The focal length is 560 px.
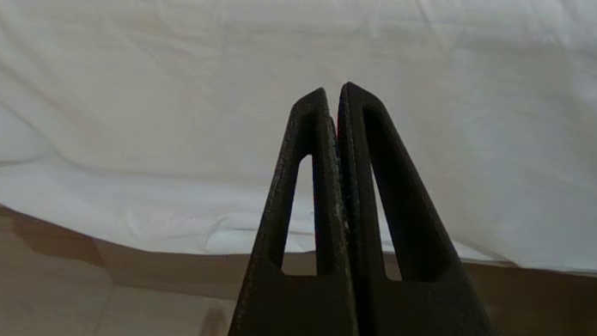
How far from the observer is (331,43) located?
395mm

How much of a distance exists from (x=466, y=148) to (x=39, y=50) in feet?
1.135

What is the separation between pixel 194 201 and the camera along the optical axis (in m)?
0.530

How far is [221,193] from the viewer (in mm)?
525

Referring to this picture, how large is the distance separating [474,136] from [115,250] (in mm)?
575

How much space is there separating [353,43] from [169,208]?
0.811 feet

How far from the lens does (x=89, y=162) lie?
20.88 inches

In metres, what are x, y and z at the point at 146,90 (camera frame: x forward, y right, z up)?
(0.452, -0.124, 0.063)

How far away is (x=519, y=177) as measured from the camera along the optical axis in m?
0.446

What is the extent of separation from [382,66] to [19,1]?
281 mm

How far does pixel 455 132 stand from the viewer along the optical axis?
428mm

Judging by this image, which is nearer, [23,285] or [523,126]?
[523,126]

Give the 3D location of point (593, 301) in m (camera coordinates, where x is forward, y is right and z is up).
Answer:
(0.811, 0.417, -0.187)

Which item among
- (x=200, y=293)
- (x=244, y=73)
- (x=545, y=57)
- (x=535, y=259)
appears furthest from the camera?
(x=200, y=293)

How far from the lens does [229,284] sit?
2.736 ft

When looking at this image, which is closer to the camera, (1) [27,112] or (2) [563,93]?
(2) [563,93]

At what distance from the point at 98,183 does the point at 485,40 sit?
0.377 meters

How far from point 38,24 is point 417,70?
0.291 meters

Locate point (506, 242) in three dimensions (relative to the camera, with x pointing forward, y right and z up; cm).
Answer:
(48.2, 17.5, -6.3)

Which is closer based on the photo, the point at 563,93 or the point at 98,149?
the point at 563,93

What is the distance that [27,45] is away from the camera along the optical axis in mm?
438

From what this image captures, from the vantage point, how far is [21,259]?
2.872ft

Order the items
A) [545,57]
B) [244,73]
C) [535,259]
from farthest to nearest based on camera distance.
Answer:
1. [535,259]
2. [244,73]
3. [545,57]
